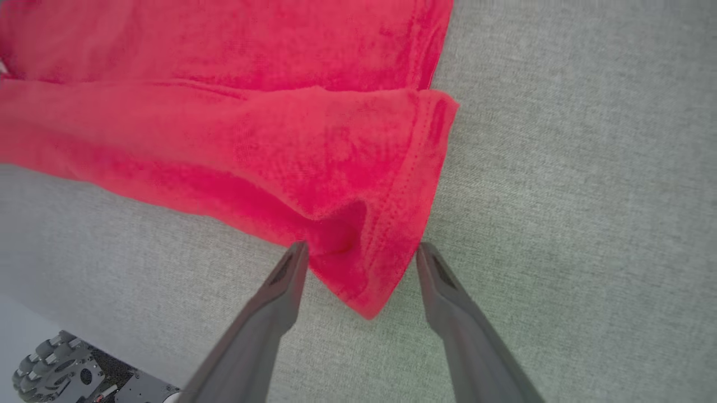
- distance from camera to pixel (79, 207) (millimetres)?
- 163 mm
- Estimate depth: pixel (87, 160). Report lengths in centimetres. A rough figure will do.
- 14 cm
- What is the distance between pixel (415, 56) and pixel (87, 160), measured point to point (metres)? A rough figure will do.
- 0.18 m
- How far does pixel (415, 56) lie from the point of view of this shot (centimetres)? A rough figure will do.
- 12 cm
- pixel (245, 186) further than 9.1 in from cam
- no
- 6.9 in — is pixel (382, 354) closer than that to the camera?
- yes
